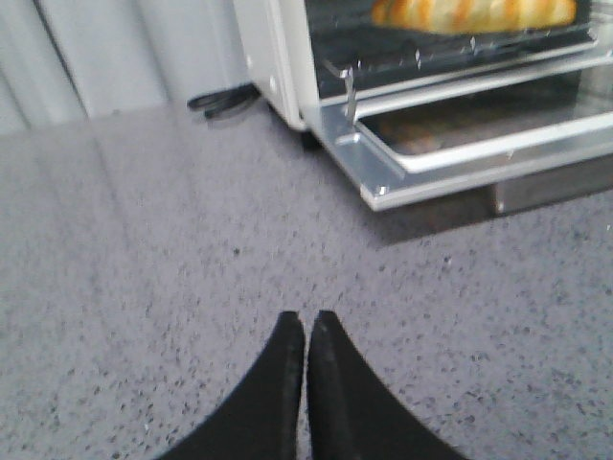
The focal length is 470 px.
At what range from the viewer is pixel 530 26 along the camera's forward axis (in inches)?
13.88

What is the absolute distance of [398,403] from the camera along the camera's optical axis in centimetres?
7.5

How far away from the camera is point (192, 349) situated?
0.211 m

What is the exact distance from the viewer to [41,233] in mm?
334

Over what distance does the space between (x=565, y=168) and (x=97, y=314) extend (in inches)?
10.24

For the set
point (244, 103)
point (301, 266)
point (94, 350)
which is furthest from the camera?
point (244, 103)

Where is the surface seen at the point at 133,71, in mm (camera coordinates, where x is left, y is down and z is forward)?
(219, -176, 599)

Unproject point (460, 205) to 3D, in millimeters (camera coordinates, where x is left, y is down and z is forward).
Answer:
(-92, -3, 285)

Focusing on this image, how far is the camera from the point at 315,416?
0.092 m

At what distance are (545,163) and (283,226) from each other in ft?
0.495

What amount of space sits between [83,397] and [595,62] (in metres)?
0.427

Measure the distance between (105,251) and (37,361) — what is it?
9.1cm

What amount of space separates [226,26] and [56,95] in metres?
0.228

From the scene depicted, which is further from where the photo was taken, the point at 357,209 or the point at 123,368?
the point at 357,209

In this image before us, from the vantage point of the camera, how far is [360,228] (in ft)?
0.912

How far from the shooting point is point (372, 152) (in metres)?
0.286

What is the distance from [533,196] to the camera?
26.6cm

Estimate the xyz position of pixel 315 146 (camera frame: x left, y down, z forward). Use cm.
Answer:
(-0.7, -5.4, 39.3)

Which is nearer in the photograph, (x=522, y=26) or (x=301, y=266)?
(x=301, y=266)

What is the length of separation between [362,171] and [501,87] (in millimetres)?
176

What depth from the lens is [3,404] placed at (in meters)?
0.198

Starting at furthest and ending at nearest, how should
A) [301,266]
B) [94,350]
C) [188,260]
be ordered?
[188,260] > [301,266] > [94,350]

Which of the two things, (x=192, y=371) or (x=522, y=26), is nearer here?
(x=192, y=371)
